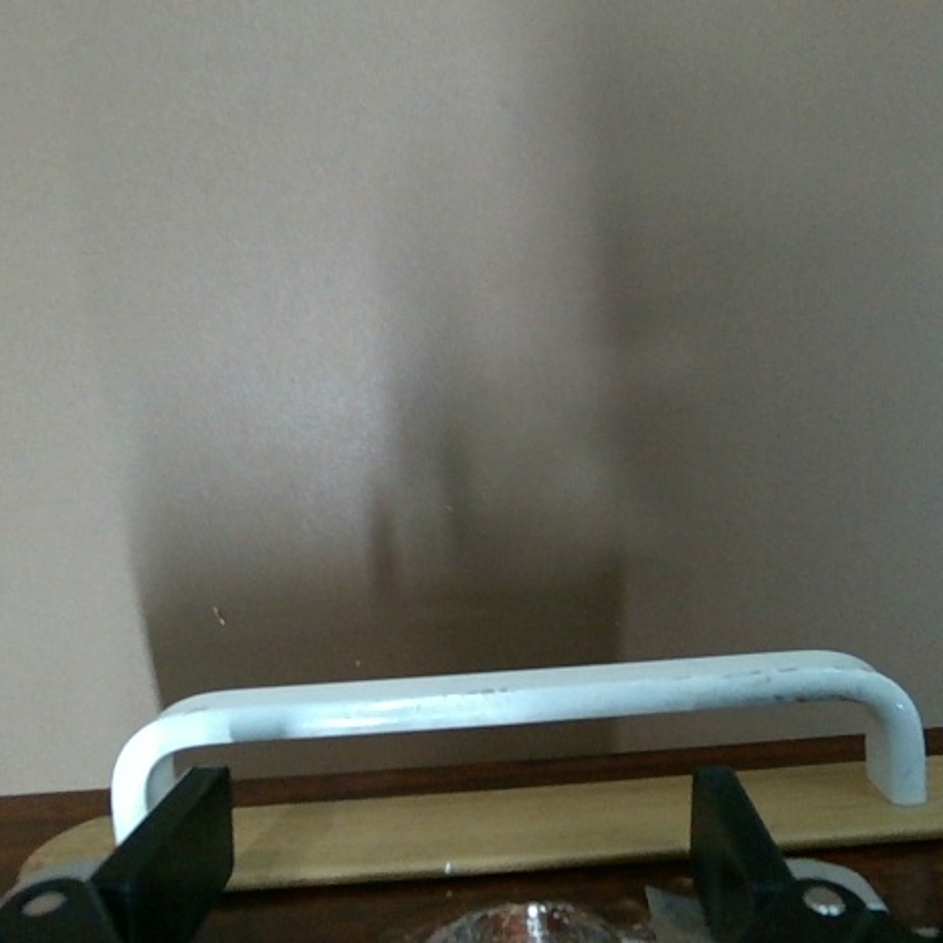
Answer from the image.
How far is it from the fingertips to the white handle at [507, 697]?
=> approximately 24 millimetres
